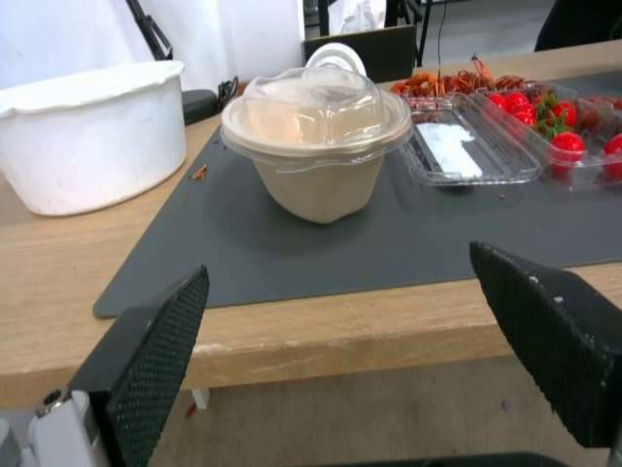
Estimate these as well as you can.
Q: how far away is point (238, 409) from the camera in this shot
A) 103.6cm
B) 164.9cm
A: A
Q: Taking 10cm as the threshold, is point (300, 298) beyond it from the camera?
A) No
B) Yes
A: B
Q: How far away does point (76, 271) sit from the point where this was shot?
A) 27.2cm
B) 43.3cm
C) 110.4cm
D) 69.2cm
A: A
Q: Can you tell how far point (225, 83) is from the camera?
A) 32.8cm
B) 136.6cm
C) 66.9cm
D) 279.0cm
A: C
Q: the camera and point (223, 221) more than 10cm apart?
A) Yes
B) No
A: A
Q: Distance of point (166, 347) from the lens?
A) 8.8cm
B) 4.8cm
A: A
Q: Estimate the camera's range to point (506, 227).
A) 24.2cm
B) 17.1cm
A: A
